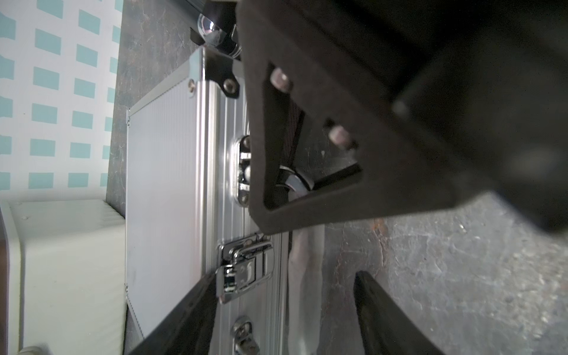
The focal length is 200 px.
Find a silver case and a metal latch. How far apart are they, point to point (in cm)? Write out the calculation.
Silver case: at (186, 216), depth ≈ 10.6 cm
Metal latch: at (245, 255), depth ≈ 10.5 cm
Offset across the image ≈ 3.7 cm
Depth offset = 10.6 − 10.5 = 0.1 cm
Distance = √(offset across the image² + depth offset²) = √(3.7² + 0.1²) = 3.7 cm
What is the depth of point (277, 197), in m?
0.084
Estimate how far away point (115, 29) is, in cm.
42.8
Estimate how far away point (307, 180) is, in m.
0.080
